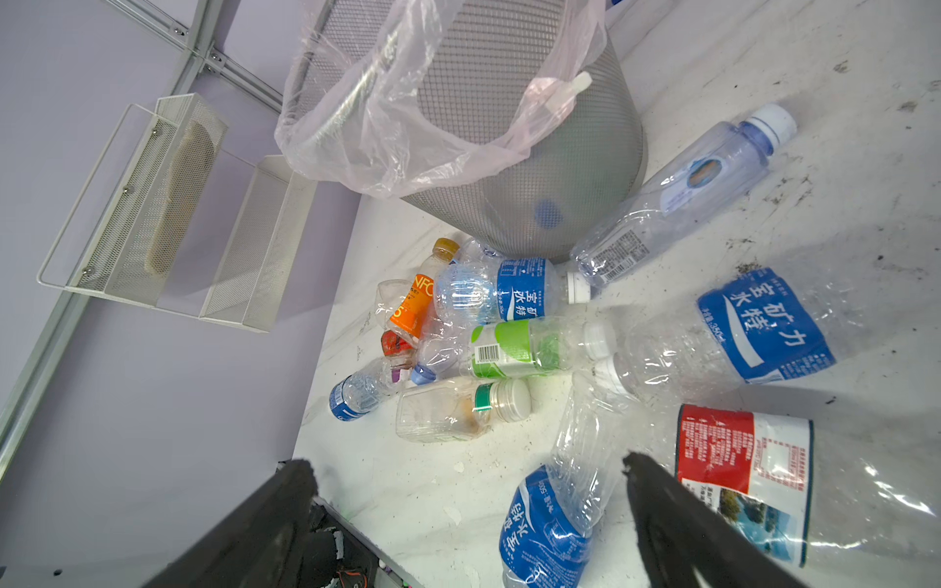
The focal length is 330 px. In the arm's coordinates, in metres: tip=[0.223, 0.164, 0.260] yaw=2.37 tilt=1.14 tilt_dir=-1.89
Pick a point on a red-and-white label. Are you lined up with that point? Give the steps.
Red-and-white label: pixel (743, 454)
Spot straight below the gripper: (686, 470)
Error right in the image ≈ 0.044 m
Error up in the image ≈ 0.008 m
Image right, in the arm's axes = (cos(yaw), sin(yaw)) = (cos(2.37), sin(2.37)) = (-0.717, 0.697)
Image up, in the arm's axes = (-sin(yaw), cos(yaw)) = (-0.697, -0.717)
Move = error right × image right + error up × image up = 0.044 × (-0.717, 0.697) + 0.008 × (-0.697, -0.717) = (-0.037, 0.025) m
Goal = tip + move = (0.223, 0.164) + (-0.037, 0.025) = (0.186, 0.189) m
Length of the move = √((-0.037)² + 0.025²) = 0.045 m
Lined up (within 0.02 m)? 0.045 ≥ 0.02, so no
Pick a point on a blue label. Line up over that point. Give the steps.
Blue label: pixel (766, 331)
Spot straight below the gripper: (686, 470)
Error right in the image ≈ 0.077 m
Error up in the image ≈ 0.069 m
Image right, in the arm's axes = (cos(yaw), sin(yaw)) = (cos(2.37), sin(2.37)) = (-0.717, 0.697)
Image up, in the arm's axes = (-sin(yaw), cos(yaw)) = (-0.697, -0.717)
Move = error right × image right + error up × image up = 0.077 × (-0.717, 0.697) + 0.069 × (-0.697, -0.717) = (-0.103, 0.004) m
Goal = tip + move = (0.223, 0.164) + (-0.103, 0.004) = (0.120, 0.168) m
Length of the move = √((-0.103)² + 0.004²) = 0.103 m
Already lined up (within 0.02 m)? 0.103 ≥ 0.02, so no
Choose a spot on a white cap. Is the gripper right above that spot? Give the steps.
White cap: pixel (772, 119)
Spot straight below the gripper: (686, 470)
Error right in the image ≈ 0.130 m
Error up in the image ≈ 0.216 m
Image right, in the arm's axes = (cos(yaw), sin(yaw)) = (cos(2.37), sin(2.37)) = (-0.717, 0.697)
Image up, in the arm's axes = (-sin(yaw), cos(yaw)) = (-0.697, -0.717)
Move = error right × image right + error up × image up = 0.130 × (-0.717, 0.697) + 0.216 × (-0.697, -0.717) = (-0.244, -0.064) m
Goal = tip + move = (0.223, 0.164) + (-0.244, -0.064) = (-0.021, 0.100) m
Length of the move = √((-0.244)² + (-0.064)²) = 0.252 m
Lined up (within 0.02 m)? 0.252 ≥ 0.02, so no
